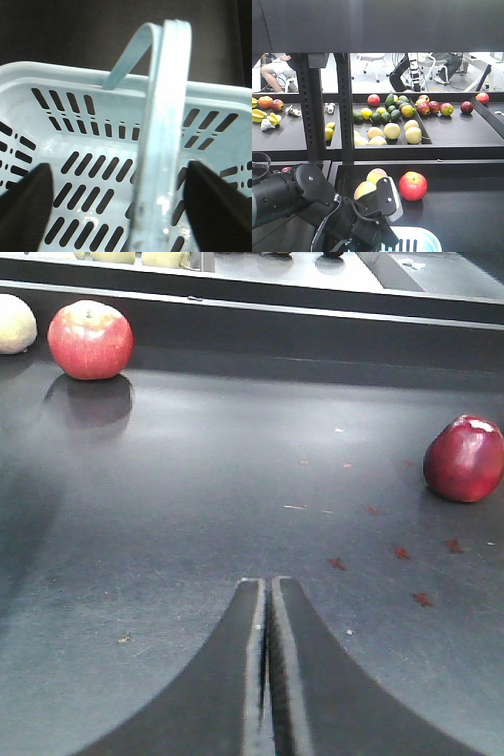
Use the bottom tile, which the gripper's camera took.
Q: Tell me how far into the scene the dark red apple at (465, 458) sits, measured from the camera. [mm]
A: In camera coordinates, the dark red apple at (465, 458) has a depth of 501 millimetres.
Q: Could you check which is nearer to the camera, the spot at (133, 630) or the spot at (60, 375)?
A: Of the spot at (133, 630) and the spot at (60, 375), nearest the camera position is the spot at (133, 630).
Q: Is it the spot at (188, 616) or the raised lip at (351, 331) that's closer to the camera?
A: Of the raised lip at (351, 331) and the spot at (188, 616), the one nearer the lens is the spot at (188, 616).
